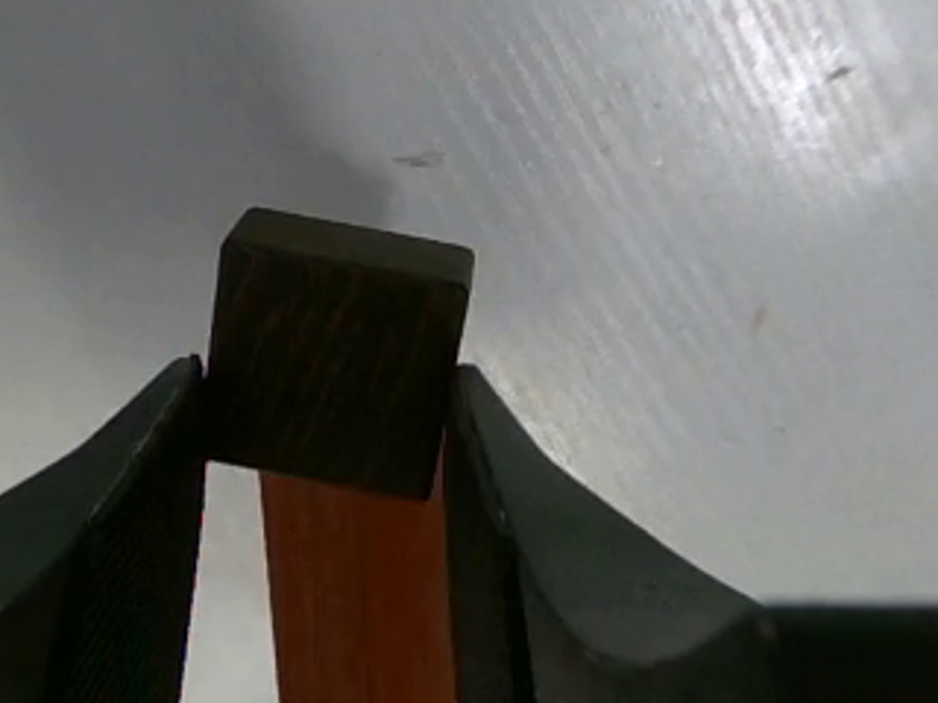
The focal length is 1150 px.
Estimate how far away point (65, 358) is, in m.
0.182
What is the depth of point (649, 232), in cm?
17.4
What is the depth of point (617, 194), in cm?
17.2
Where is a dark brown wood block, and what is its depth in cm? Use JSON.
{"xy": [338, 352], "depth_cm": 13.8}
